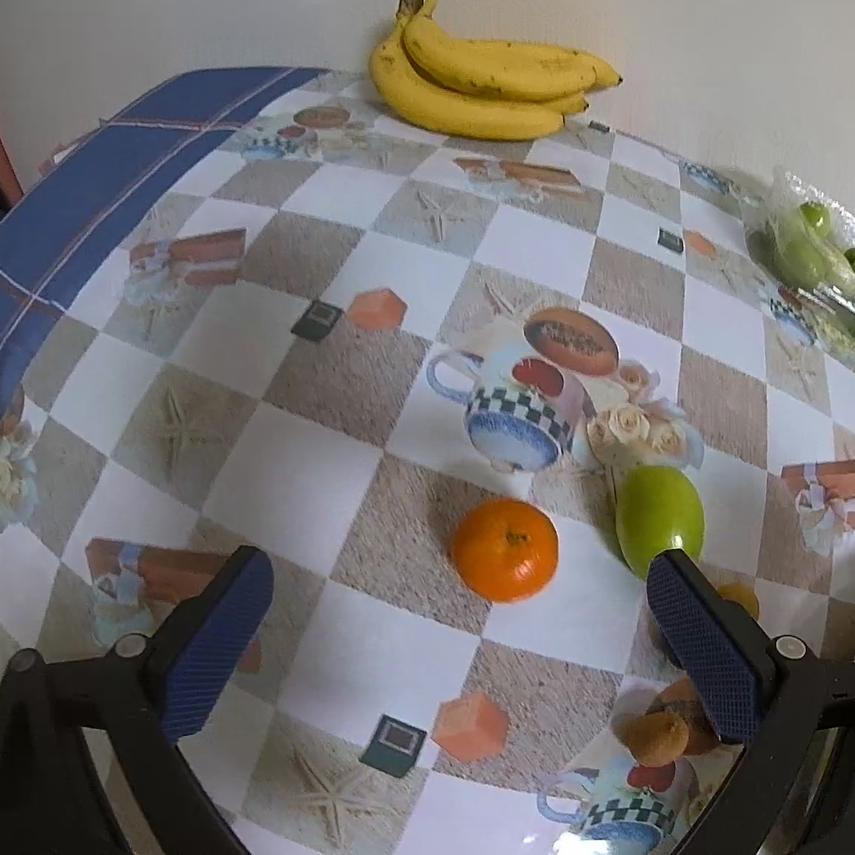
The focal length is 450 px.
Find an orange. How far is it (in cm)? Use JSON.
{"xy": [507, 544], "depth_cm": 15.1}
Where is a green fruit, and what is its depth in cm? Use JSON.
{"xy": [659, 504], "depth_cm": 16.3}
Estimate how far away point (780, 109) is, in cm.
26.2
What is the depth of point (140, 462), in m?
0.179
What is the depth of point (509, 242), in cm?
25.7
